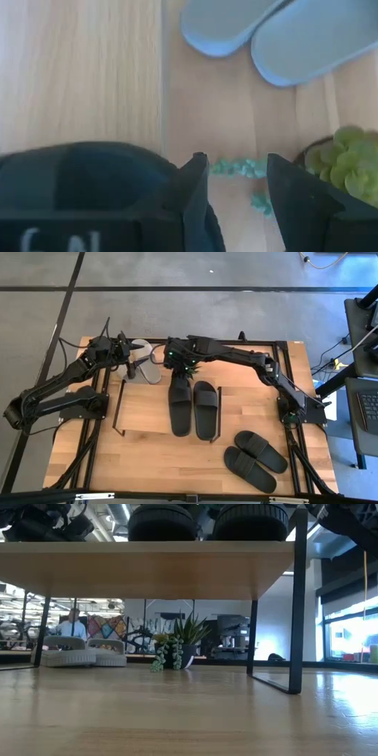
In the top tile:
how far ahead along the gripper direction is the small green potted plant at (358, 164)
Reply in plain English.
Estimated 0.070 metres.
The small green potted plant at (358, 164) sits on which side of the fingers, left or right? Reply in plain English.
Right!
